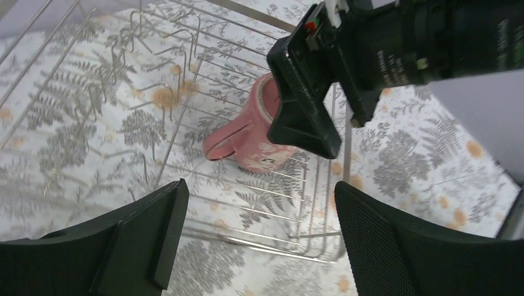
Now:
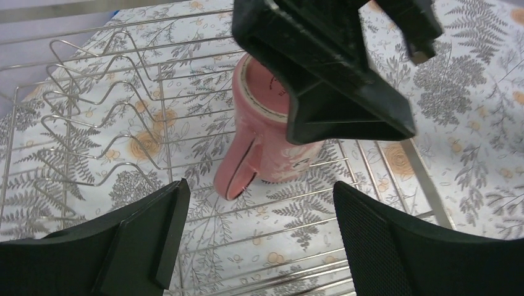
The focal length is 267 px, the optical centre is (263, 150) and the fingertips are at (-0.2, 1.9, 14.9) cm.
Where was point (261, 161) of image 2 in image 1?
[243, 145]
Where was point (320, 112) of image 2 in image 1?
[295, 124]
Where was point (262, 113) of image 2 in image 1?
[261, 111]
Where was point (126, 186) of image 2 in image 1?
[138, 121]
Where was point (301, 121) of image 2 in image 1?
[280, 124]
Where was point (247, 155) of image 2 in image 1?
[236, 134]
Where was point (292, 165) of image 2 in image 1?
[261, 159]
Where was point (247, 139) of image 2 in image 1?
[242, 123]
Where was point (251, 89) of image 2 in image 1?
[262, 96]
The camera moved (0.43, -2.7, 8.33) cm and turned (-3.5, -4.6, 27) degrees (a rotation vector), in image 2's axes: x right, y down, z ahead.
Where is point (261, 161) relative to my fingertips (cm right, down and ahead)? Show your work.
In image 1: (243, 145)
Lens distortion: small
Corrected for the turn = (243, 145) rotated by (3.5, 4.6, -27) degrees = (260, 134)
Parallax in y = 134 - 161 = -27 px
Pixels from centre = 134 - 150 = -16 px
Depth = (focal length * move down - pixels from centre * move ahead) / parallax = (267 * (-2.7) - (-16) * 8.33) / (-27) = (-720.9 - (-133.28)) / (-27) = -587.62 / (-27) = 21.8 cm
Right of the camera = (x - centre x) * depth / focal length = (261 - 263) * 21.8 / 267 = -0.2 cm
Down from the camera = (y - centre y) * depth / focal length = (161 - 150) * 21.8 / 267 = 0.9 cm
From the fingertips = (right, down, depth) - fingertips = (-0.2, 0.9, 21.8) - (-0.2, 1.9, 14.9) = (0.0, -1.0, 6.9) cm
Between the fingers? no
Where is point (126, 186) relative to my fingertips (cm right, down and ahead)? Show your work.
In image 1: (138, 121)
Lens distortion: small
Corrected for the turn = (138, 121) rotated by (3.5, 4.6, -27) degrees = (159, 160)
Parallax in x = 159 - 126 = 33 px
Pixels from centre = 159 - 263 = -104 px
Depth = (focal length * move right - pixels from centre * move ahead) / parallax = (267 * 0.43 - (-104) * 8.33) / 33 = (114.81 - (-866.32)) / 33 = 981.13 / 33 = 29.7 cm
Right of the camera = (x - centre x) * depth / focal length = (126 - 263) * 29.7 / 267 = -15.2 cm
Down from the camera = (y - centre y) * depth / focal length = (186 - 150) * 29.7 / 267 = 4.0 cm
From the fingertips = (right, down, depth) - fingertips = (-15.2, 4.0, 29.7) - (-0.2, 1.9, 14.9) = (-15.0, 2.1, 14.8) cm
Between the fingers? no
